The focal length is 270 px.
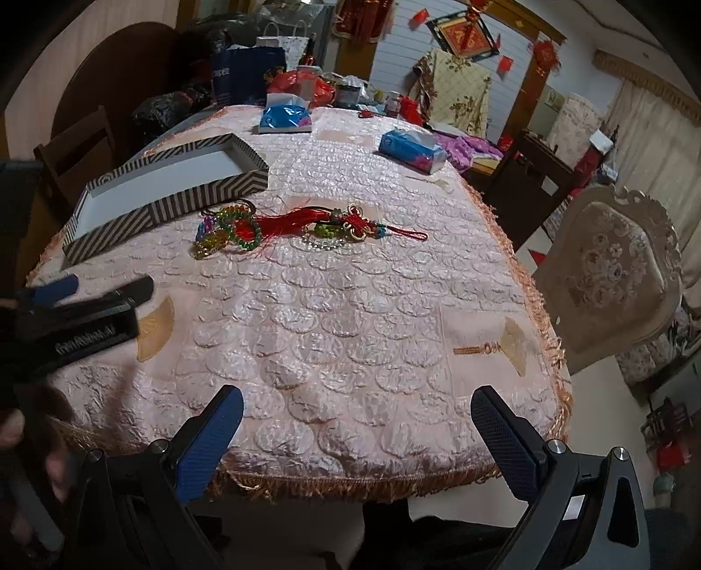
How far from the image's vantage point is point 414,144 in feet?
1.59

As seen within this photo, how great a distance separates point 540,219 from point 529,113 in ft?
10.33

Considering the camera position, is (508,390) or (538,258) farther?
(538,258)

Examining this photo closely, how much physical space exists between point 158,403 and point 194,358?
1.99 inches

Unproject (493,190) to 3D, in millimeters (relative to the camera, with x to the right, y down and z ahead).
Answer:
(597, -509, 954)

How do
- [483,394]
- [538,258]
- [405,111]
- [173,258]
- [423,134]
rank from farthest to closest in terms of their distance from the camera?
[538,258] → [405,111] → [423,134] → [173,258] → [483,394]

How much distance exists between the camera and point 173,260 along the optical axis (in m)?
0.25

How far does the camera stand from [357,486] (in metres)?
0.17

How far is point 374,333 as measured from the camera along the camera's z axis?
245 mm

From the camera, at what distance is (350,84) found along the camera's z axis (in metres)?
0.80

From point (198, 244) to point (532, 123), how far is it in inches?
157.94

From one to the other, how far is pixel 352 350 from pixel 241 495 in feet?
0.51

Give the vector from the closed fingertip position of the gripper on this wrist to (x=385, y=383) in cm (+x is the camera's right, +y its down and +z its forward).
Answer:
(2.5, 2.4, 8.7)

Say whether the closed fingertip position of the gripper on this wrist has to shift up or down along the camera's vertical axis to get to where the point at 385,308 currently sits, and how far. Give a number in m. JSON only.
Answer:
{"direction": "up", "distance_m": 0.039}

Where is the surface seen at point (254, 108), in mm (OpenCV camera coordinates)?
(-332, -683, 675)

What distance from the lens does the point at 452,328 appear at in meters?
0.27

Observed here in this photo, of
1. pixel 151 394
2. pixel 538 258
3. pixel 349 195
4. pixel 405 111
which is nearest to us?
pixel 151 394

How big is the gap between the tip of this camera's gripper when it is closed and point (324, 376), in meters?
0.09

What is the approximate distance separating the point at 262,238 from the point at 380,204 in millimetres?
187

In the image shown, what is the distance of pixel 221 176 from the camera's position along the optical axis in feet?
1.22

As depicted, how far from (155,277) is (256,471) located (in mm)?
223

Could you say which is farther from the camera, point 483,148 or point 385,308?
point 483,148

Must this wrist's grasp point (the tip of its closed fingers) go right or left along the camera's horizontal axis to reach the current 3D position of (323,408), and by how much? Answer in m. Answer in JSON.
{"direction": "left", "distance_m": 0.023}

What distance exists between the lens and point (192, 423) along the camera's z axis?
7.5cm

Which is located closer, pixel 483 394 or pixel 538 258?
pixel 483 394

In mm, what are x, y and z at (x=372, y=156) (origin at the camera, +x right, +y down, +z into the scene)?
(42, -329, 510)

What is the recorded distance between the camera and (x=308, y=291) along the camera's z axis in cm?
26.2
